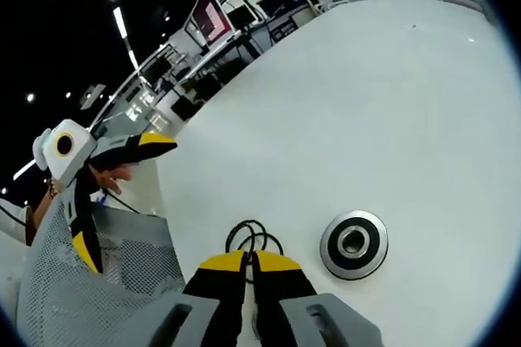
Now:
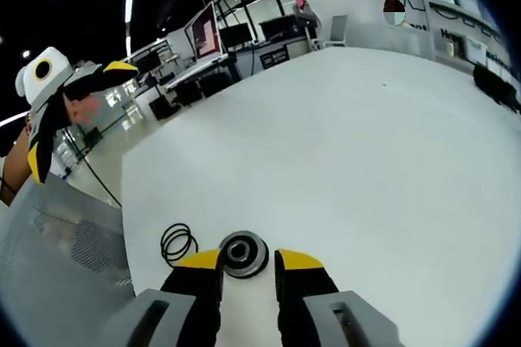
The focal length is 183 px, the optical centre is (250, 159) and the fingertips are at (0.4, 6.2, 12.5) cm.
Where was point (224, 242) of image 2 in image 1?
[328, 232]
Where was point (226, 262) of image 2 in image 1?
[335, 261]
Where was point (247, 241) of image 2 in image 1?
[363, 226]
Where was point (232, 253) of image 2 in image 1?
[344, 246]
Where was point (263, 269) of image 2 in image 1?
[382, 263]
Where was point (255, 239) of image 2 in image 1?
[373, 220]
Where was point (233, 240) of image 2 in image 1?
[343, 226]
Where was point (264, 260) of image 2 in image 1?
[386, 249]
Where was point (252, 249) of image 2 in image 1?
[372, 237]
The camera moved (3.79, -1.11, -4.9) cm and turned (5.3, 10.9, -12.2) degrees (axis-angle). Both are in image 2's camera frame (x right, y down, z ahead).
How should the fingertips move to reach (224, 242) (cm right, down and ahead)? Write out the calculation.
In image 1: (328, 232)
Lens distortion: too large to triangulate
Estimated depth ≈ 14.8 cm
Right of the camera ≈ -2.3 cm
Down from the camera ≈ 7.3 cm
From the fingertips = (right, down, depth) - fingertips = (-2.3, 7.3, 14.8) - (0.4, 6.2, 12.5) = (-2.7, 1.1, 2.3) cm
Between the fingers? no
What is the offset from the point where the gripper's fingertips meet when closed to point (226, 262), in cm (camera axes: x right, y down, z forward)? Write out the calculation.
In image 1: (335, 261)
Lens distortion: too large to triangulate
Estimated depth ≈ 13.2 cm
Right of the camera ≈ -2.0 cm
Down from the camera ≈ 8.5 cm
From the fingertips = (right, down, depth) - fingertips = (-2.0, 8.5, 13.2) - (0.4, 6.2, 12.5) = (-2.4, 2.3, 0.7) cm
Between the fingers? no
